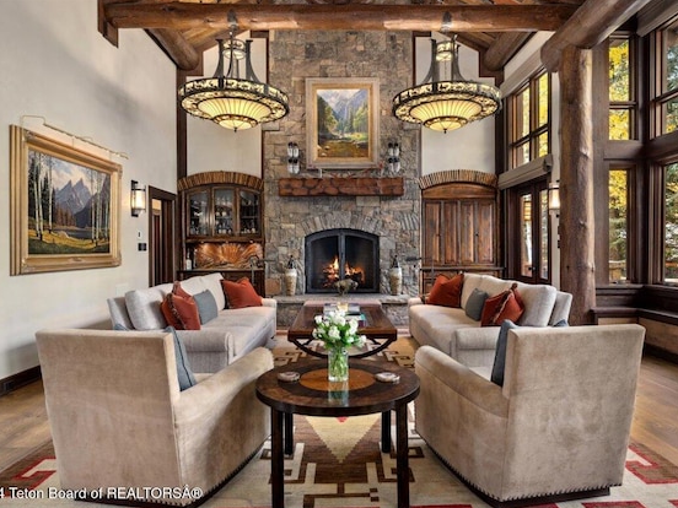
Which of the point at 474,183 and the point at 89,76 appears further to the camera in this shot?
the point at 474,183

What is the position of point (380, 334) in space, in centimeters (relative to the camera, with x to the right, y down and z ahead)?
(39, 75, 422)

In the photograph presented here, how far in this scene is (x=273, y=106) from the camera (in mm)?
5146

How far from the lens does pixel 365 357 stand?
4824 millimetres

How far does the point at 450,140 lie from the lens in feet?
27.2

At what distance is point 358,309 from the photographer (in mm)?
5085

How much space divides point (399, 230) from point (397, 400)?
6.00 m

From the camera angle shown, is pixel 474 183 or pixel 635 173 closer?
pixel 635 173

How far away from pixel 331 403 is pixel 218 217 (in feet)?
22.6

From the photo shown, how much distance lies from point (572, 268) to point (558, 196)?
3.53 feet

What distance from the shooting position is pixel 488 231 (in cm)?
832

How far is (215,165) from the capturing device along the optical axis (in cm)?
843

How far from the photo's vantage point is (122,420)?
7.00ft

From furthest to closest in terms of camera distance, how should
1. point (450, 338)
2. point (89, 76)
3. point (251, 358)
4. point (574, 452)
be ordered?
1. point (89, 76)
2. point (450, 338)
3. point (251, 358)
4. point (574, 452)

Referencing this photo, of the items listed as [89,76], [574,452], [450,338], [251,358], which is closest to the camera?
[574,452]

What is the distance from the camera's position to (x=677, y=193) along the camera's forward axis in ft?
17.1

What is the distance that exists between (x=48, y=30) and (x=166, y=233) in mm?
4005

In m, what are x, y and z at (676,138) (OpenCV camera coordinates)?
(3.81, -1.31, 5.01)

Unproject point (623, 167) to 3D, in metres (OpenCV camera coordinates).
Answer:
(3.60, -1.09, 5.63)

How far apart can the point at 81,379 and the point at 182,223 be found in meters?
6.64

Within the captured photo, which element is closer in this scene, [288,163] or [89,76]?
[89,76]

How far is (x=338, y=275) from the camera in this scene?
27.0ft

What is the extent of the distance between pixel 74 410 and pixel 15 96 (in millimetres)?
3403
